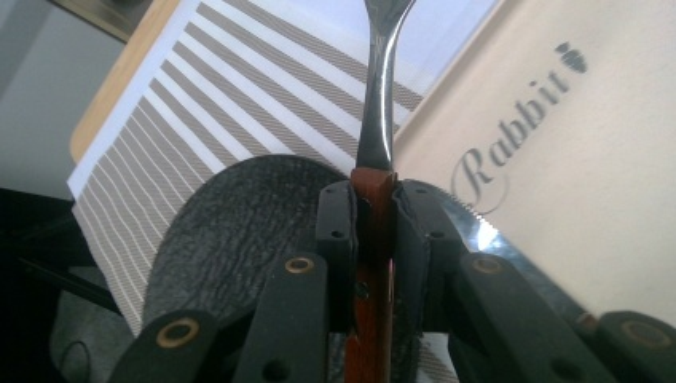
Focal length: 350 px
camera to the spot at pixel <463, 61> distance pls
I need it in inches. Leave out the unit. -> 7.8
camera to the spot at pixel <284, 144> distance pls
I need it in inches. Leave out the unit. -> 10.2
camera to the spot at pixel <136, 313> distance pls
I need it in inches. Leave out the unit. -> 11.7
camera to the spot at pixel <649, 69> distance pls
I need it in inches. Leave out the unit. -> 6.4
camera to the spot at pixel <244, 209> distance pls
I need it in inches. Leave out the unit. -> 9.7
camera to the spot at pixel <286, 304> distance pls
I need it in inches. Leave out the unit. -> 2.4
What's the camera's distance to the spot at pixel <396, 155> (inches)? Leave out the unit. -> 8.2
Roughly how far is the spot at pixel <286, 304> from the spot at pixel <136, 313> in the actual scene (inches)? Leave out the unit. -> 11.9
